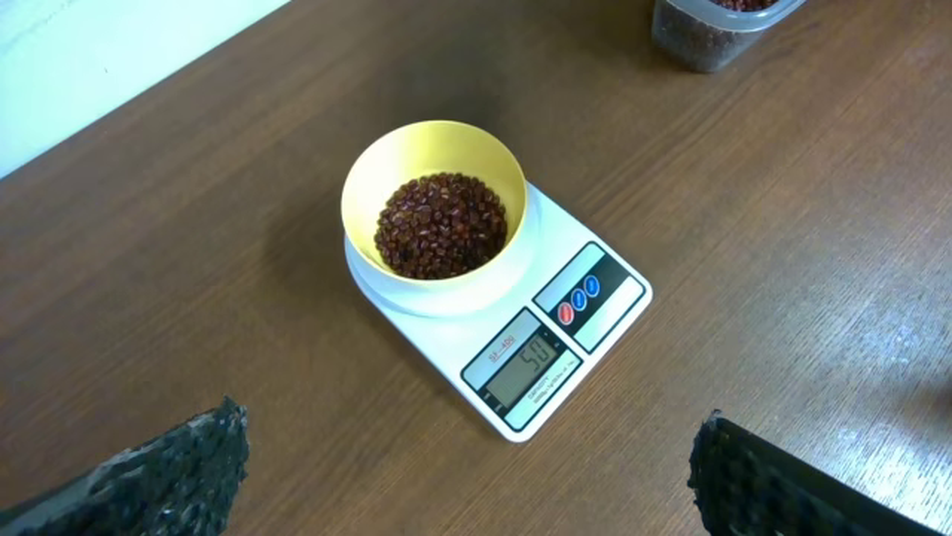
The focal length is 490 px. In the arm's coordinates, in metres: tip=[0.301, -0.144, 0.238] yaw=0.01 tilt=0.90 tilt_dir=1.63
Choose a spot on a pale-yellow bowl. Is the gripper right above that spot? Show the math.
Pale-yellow bowl: pixel (432, 148)
Going straight down, the gripper lands at: (496, 480)
Offset right in the picture ≈ -0.043 m
Offset up in the picture ≈ 0.216 m
Picture right, in the arm's axes = (cos(yaw), sin(yaw)) = (cos(0.01), sin(0.01)) = (1.000, 0.010)
Picture up, in the arm's axes = (-sin(yaw), cos(yaw)) = (-0.010, 1.000)
Move = offset right × picture right + offset up × picture up = -0.043 × (1.000, 0.010) + 0.216 × (-0.010, 1.000) = (-0.045, 0.216) m
Target = tip + move = (0.301, -0.144) + (-0.045, 0.216) = (0.256, 0.072) m
Length of the move = √((-0.045)² + 0.216²) = 0.221 m
Lined up (within 0.02 m)? 0.221 ≥ 0.02, so no
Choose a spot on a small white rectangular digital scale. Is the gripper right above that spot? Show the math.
Small white rectangular digital scale: pixel (516, 350)
Going straight down, the gripper lands at: (496, 480)
Offset right in the picture ≈ 0.015 m
Offset up in the picture ≈ 0.082 m
Picture right, in the arm's axes = (cos(yaw), sin(yaw)) = (cos(0.01), sin(0.01)) = (1.000, 0.010)
Picture up, in the arm's axes = (-sin(yaw), cos(yaw)) = (-0.010, 1.000)
Move = offset right × picture right + offset up × picture up = 0.015 × (1.000, 0.010) + 0.082 × (-0.010, 1.000) = (0.014, 0.082) m
Target = tip + move = (0.301, -0.144) + (0.014, 0.082) = (0.315, -0.062) m
Length of the move = √(0.014² + 0.082²) = 0.083 m
Lined up (within 0.02 m)? 0.083 ≥ 0.02, so no
